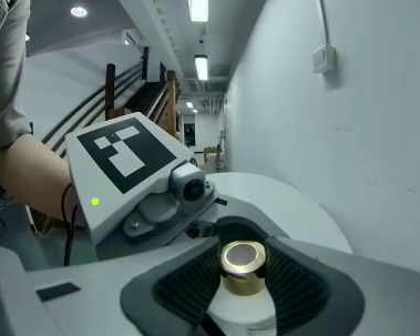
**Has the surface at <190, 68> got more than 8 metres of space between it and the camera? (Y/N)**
N

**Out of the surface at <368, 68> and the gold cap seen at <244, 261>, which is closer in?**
The gold cap seen at <244, 261> sits closer.

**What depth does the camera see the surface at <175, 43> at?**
2.49 metres from the camera.

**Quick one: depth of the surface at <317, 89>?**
Estimated at 0.56 metres.

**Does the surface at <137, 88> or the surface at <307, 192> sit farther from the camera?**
Looks like the surface at <137, 88>.

